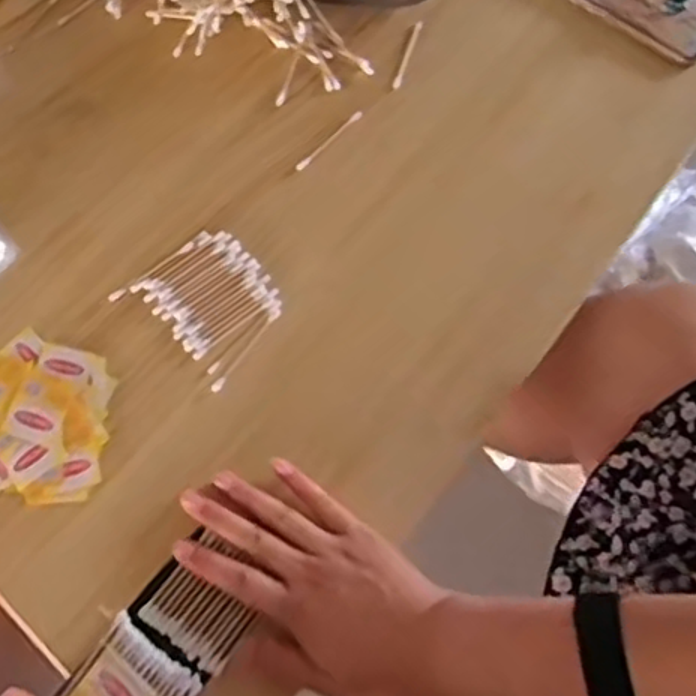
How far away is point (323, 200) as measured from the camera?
2.164 feet

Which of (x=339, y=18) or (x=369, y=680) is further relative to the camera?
(x=339, y=18)

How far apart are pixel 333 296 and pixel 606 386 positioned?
0.196 m

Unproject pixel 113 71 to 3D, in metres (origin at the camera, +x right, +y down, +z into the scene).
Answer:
(-0.195, -0.230, 0.660)

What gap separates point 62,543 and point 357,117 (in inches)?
15.27

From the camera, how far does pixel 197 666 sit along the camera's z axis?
54.9 centimetres

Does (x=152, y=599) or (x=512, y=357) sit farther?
(x=512, y=357)

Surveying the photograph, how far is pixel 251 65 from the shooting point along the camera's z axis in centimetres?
67.3

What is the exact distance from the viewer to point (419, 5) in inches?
27.94

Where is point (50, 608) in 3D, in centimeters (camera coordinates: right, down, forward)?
(-19.0, 16.2, 55.3)

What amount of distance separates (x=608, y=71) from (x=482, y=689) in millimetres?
494

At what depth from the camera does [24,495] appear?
0.566 m

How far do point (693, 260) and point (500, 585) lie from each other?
1.943 feet

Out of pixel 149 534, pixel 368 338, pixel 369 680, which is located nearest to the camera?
pixel 369 680

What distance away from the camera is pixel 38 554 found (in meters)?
0.557

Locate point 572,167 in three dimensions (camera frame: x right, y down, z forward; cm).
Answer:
(17.9, -14.8, 69.9)

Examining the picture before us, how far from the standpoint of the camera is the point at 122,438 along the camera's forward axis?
1.927 feet

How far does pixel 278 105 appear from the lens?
2.204ft

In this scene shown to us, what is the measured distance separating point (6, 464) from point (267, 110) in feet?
1.101

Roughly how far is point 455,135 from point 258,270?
8.15 inches

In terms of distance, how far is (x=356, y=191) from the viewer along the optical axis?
67.0 cm

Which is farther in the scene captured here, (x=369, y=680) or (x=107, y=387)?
(x=107, y=387)

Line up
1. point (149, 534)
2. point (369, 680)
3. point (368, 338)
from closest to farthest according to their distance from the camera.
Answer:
point (369, 680) → point (149, 534) → point (368, 338)
